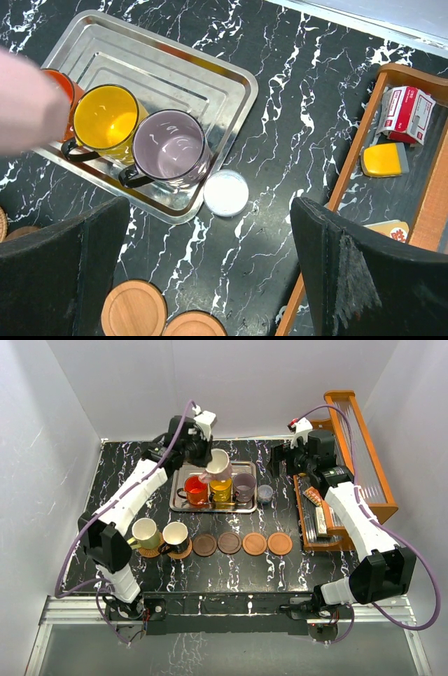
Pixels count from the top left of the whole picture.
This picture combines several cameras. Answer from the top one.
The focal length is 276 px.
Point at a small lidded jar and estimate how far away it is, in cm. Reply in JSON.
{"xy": [225, 192], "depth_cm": 34.5}
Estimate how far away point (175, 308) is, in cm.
37.2
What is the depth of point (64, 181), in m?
0.42
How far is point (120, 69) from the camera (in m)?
0.45
